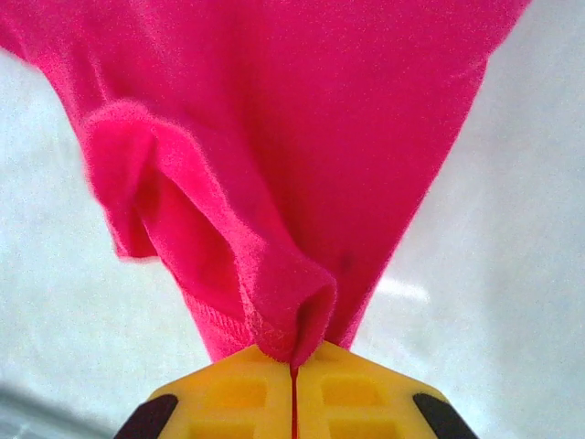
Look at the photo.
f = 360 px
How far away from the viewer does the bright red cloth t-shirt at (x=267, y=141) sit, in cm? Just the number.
15.5
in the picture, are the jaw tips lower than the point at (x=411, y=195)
yes
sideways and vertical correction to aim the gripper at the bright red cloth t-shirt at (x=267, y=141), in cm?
left by 1.1 and up by 3.5
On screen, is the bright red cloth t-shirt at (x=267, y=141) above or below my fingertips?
above
